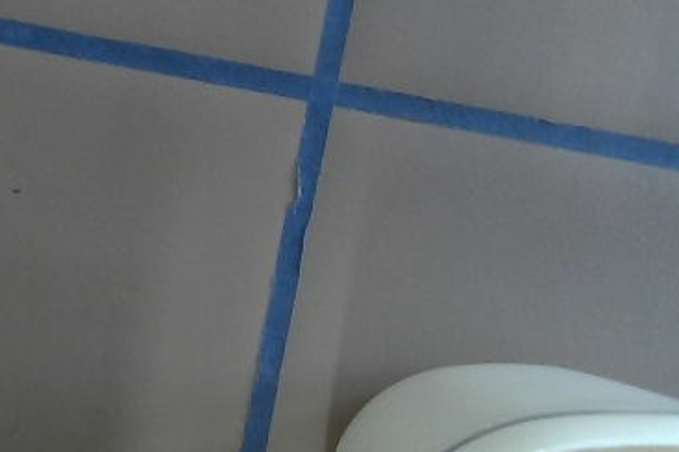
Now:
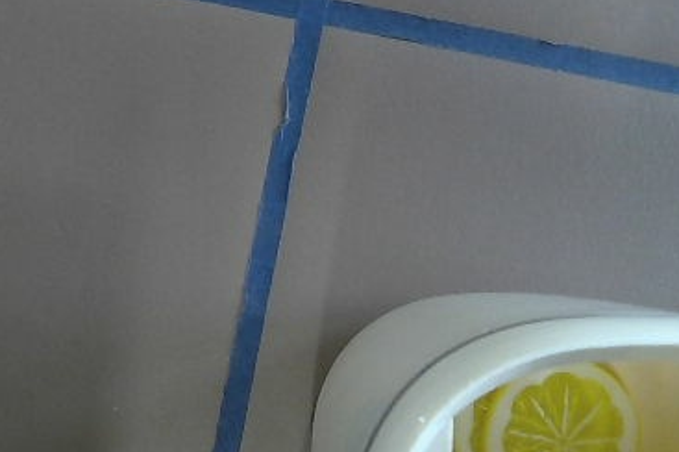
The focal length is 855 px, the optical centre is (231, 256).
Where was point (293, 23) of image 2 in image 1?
[304, 105]
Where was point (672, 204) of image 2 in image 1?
[670, 275]
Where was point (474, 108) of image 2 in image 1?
[478, 184]
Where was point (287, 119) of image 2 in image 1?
[299, 196]
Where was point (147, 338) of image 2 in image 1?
[165, 405]
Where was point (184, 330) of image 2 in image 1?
[200, 398]
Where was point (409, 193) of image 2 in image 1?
[417, 266]
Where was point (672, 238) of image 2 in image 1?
[670, 307]
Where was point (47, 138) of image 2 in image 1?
[69, 214]
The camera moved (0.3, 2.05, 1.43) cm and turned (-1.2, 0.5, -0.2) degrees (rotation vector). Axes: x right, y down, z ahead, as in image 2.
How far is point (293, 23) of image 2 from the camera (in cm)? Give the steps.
Match in image 1: (304, 105)
Lens distortion: small
With the camera's turn undone = (304, 105) rotated by (1.2, -0.5, 0.2) degrees = (297, 87)
Disparity in y = 87 - 23 = 64 px
Pixels from centre = 87 - 256 = -169 px
Depth = (focal length * move down - pixels from centre * move ahead) / disparity = (855 * 2.05 - (-169) * 1.43) / 64 = (1752.75 - (-241.67)) / 64 = 1994.42 / 64 = 31.2 cm
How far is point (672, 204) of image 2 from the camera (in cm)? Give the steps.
Match in image 1: (670, 275)
Lens distortion: small
With the camera's turn undone = (670, 275) rotated by (1.2, -0.5, 0.2) degrees = (660, 259)
Disparity in y = 259 - 204 = 55 px
Pixels from centre = 259 - 256 = 3 px
Depth = (focal length * move down - pixels from centre * move ahead) / disparity = (855 * 2.05 - 3 * 1.43) / 55 = (1752.75 - 4.29) / 55 = 1748.46 / 55 = 31.8 cm
